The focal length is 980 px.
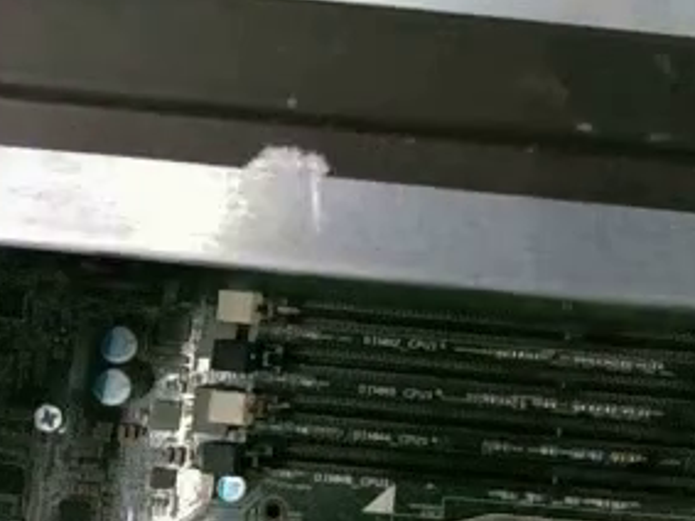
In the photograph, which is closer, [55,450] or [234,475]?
[234,475]

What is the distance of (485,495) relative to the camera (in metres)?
0.210

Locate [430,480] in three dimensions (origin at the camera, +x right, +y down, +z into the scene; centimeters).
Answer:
(1.8, 4.7, 21.1)

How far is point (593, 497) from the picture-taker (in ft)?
0.680

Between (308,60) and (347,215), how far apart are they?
1.1 centimetres

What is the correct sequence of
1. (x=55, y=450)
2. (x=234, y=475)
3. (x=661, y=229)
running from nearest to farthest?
(x=661, y=229), (x=234, y=475), (x=55, y=450)

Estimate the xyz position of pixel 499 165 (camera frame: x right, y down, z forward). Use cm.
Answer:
(1.0, -0.6, 6.5)

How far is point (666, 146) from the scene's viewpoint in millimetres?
63

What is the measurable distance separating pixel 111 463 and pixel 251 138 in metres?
0.165

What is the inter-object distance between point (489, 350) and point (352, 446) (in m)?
0.036

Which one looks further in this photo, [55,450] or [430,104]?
[55,450]

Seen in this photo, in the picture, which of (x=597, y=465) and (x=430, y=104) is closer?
(x=430, y=104)

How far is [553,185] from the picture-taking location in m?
0.065

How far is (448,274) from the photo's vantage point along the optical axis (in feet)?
0.215

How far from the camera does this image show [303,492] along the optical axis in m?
0.215

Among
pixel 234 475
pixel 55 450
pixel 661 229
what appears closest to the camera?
pixel 661 229

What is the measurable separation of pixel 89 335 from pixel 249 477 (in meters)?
0.047

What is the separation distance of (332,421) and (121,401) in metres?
0.044

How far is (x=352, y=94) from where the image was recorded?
66 millimetres

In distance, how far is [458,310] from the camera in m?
0.209

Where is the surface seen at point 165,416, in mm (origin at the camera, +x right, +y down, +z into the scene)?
(-38, 33, 217)

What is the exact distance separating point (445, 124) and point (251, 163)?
1.4cm

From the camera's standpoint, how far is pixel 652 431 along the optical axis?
0.677 ft
